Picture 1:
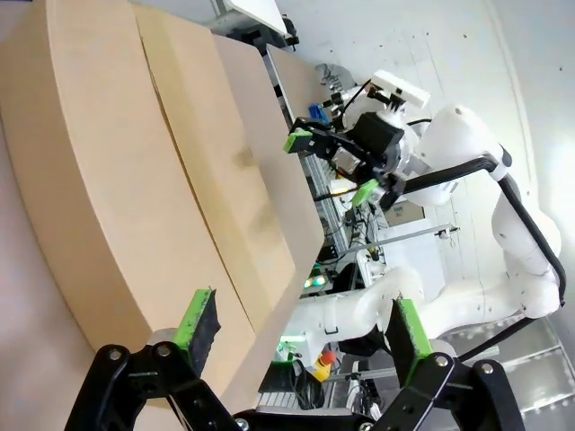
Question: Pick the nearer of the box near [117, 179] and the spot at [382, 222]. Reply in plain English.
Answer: The box near [117, 179], I think.

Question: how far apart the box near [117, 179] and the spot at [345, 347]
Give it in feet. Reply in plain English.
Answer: Around 8.4 feet.

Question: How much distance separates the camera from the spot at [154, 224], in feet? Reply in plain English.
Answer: It's 0.7 feet away.

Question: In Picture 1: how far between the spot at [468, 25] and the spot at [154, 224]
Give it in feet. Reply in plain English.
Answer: Estimated: 11.7 feet.

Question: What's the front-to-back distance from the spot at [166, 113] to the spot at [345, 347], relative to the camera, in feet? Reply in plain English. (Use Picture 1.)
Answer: The spot at [345, 347] is 7.2 feet farther back.

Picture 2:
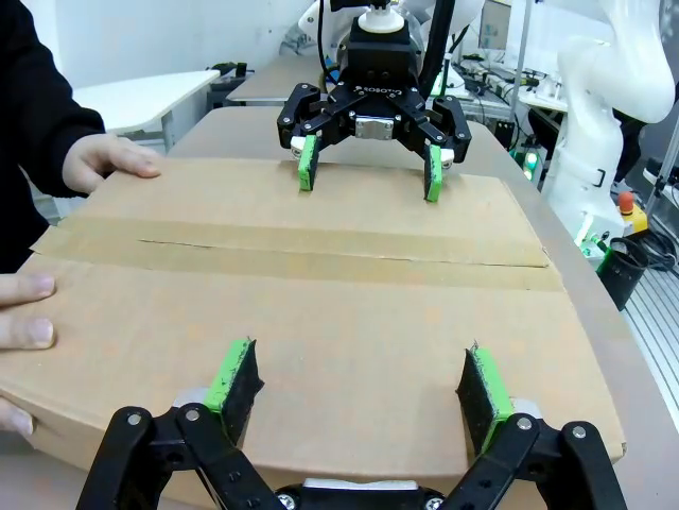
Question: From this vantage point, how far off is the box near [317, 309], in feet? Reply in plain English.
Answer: The camera is 0.6 feet from the box near [317, 309].

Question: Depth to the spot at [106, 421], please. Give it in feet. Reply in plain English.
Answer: It's about 0.4 feet away.

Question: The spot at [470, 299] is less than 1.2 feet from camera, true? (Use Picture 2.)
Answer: yes

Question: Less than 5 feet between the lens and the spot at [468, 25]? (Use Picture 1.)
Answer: no

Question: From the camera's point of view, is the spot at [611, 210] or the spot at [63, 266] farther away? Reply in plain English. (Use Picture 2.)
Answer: The spot at [611, 210] sits farther back.

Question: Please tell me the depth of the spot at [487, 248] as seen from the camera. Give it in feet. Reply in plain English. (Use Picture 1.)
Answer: 10.4 feet, roughly.

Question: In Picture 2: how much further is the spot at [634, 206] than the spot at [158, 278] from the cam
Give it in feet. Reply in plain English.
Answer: Something like 1.6 feet.

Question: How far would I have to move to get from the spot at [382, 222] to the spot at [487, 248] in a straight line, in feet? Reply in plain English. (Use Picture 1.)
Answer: approx 5.3 feet

